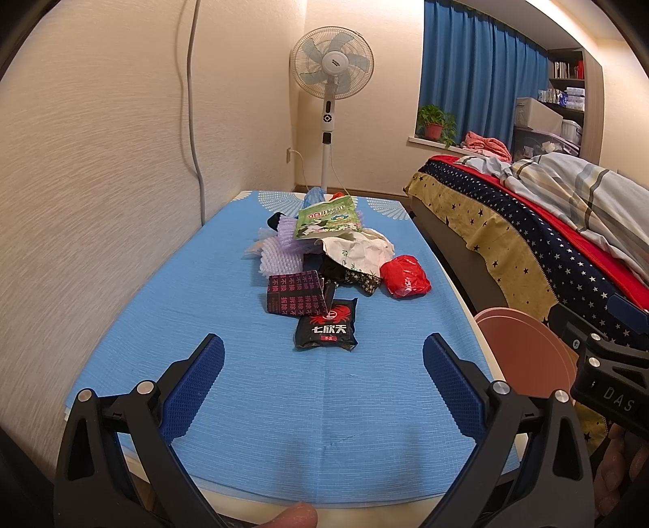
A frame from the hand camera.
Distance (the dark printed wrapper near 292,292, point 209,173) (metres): 0.352
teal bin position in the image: Not in frame
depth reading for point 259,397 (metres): 0.200
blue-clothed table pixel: 162,325
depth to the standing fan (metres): 1.046
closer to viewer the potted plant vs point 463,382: point 463,382
